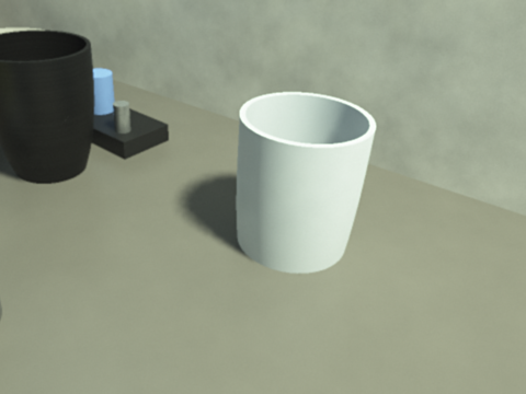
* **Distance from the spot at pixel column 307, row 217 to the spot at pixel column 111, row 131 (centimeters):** 23.7
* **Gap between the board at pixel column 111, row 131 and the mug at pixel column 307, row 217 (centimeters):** 13.9
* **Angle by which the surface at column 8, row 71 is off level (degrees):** 90
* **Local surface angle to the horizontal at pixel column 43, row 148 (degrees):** 80
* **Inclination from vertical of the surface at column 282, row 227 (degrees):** 2
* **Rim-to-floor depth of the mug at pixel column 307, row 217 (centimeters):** 9.2
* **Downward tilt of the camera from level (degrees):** 32
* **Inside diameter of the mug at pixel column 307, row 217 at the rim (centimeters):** 8.0
